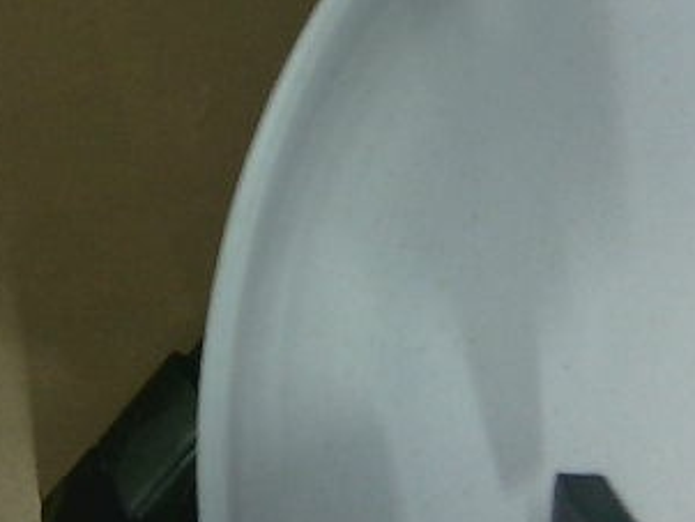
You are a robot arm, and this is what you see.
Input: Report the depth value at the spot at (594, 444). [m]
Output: 0.201
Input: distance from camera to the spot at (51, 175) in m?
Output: 0.185
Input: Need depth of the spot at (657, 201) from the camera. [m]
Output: 0.196
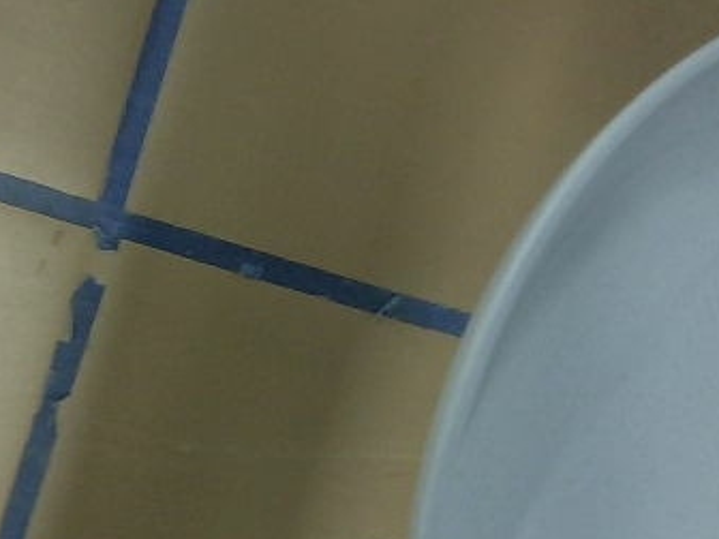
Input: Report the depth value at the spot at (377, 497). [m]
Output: 0.381
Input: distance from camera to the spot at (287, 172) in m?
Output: 0.352
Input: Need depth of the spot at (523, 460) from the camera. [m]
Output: 0.189
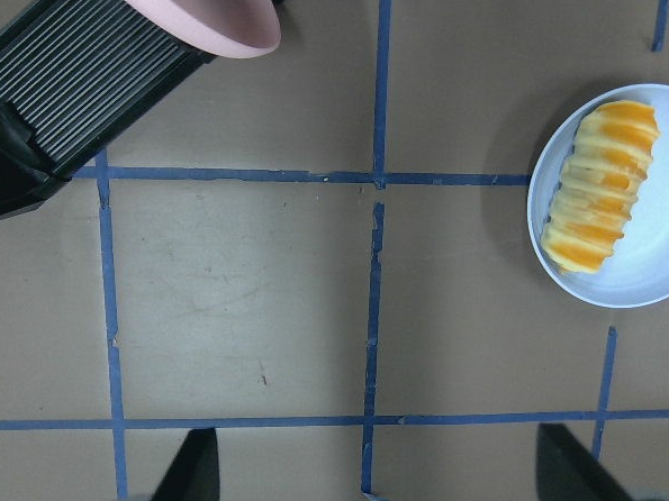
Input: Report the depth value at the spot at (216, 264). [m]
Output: 0.475
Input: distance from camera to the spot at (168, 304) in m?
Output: 0.480
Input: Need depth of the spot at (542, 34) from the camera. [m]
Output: 0.454
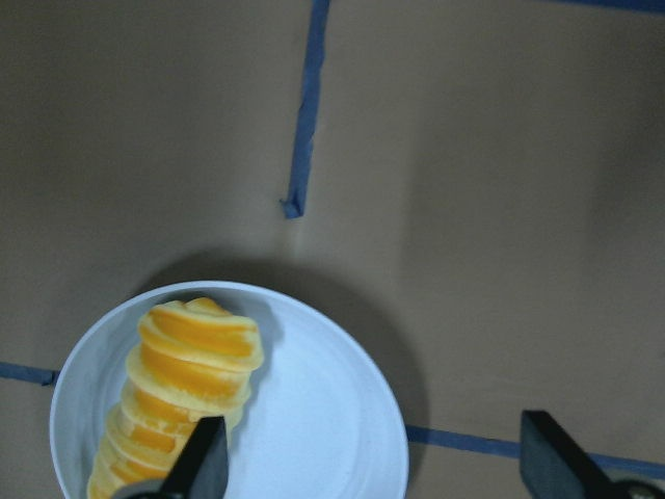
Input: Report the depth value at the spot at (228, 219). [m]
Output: 0.268
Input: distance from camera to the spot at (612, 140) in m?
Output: 0.243
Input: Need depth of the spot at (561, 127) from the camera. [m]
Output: 0.244
